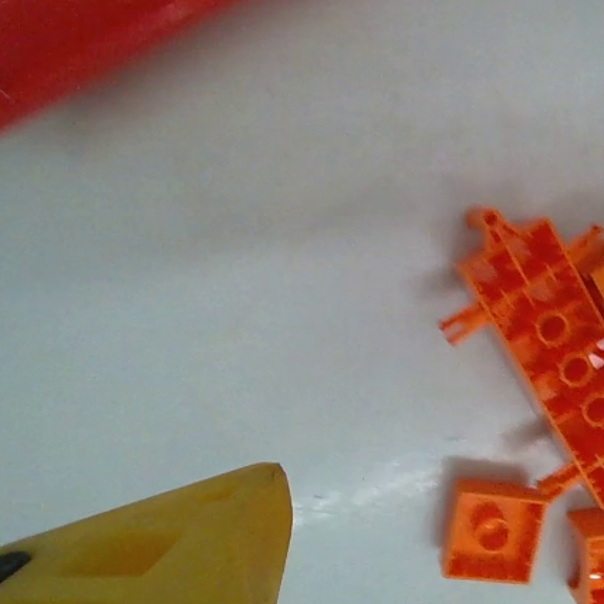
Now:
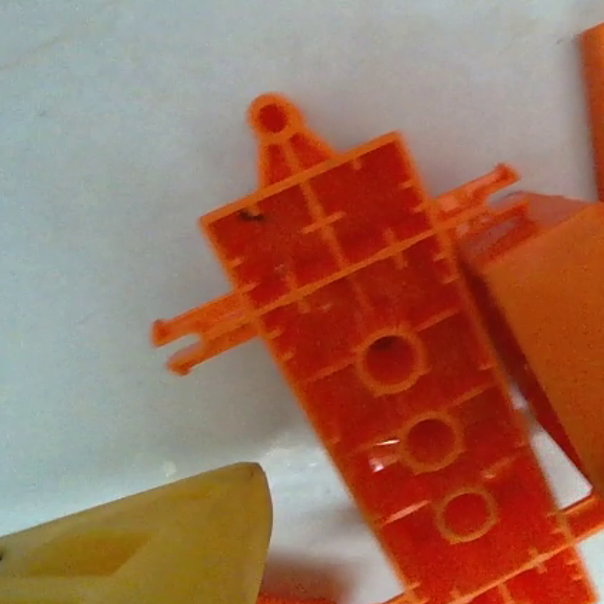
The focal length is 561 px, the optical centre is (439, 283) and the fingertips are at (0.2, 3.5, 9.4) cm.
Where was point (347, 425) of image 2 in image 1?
[535, 365]
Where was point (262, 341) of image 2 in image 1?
[492, 324]
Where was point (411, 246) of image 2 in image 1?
[557, 270]
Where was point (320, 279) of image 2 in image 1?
[517, 290]
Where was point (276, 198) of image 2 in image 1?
[496, 255]
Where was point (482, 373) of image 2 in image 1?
[599, 331]
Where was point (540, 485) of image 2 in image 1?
out of view
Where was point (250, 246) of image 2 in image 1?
[485, 278]
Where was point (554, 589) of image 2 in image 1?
out of view
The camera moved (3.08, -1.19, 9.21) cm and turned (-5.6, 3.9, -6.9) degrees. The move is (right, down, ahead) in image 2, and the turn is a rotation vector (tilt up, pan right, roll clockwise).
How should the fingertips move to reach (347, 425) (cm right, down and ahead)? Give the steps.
Match in image 1: (535, 365)
Lens distortion: small
Without the rotation = (535, 365) rotated by (5.6, -3.9, 6.9) degrees = (488, 318)
Parallax in x = 488 - 347 = 141 px
Pixels from centre = 488 - 439 = 49 px
Depth = (focal length * move right - pixels from centre * move ahead) / parallax = (561 * 3.08 - 49 * 9.21) / 141 = (1727.88 - 451.29) / 141 = 1276.59 / 141 = 9.1 cm
Right of the camera = (x - centre x) * depth / focal length = (347 - 439) * 9.1 / 561 = -1.5 cm
Down from the camera = (y - centre y) * depth / focal length = (425 - 283) * 9.1 / 561 = 2.3 cm
Offset = (right, down, depth) - fingertips = (-1.5, 2.3, 9.1) - (0.2, 3.5, 9.4) = (-1.7, -1.2, -0.3) cm
Between the fingers? maybe
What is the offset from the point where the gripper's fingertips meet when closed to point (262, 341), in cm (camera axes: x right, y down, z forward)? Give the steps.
Match in image 1: (492, 324)
Lens distortion: small
Without the rotation = (492, 324) rotated by (5.6, -3.9, 6.9) degrees = (452, 273)
Parallax in x = 452 - 262 = 190 px
Pixels from centre = 452 - 439 = 13 px
Depth = (focal length * move right - pixels from centre * move ahead) / parallax = (561 * 3.08 - 13 * 9.21) / 190 = (1727.88 - 119.73) / 190 = 1608.15 / 190 = 8.5 cm
Right of the camera = (x - centre x) * depth / focal length = (262 - 439) * 8.5 / 561 = -2.7 cm
Down from the camera = (y - centre y) * depth / focal length = (341 - 283) * 8.5 / 561 = 0.9 cm
Offset = (right, down, depth) - fingertips = (-2.7, 0.9, 8.5) - (0.2, 3.5, 9.4) = (-2.9, -2.6, -0.9) cm
Between the fingers? no
